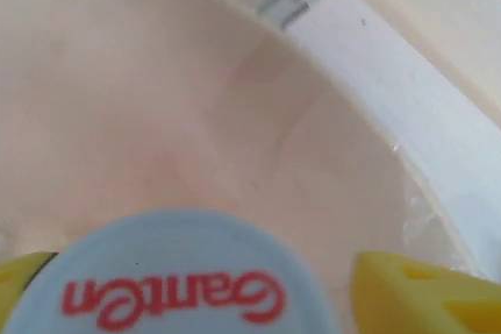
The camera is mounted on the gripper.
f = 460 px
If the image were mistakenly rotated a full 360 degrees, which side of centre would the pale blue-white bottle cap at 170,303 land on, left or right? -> left
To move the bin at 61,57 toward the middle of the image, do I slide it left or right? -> right
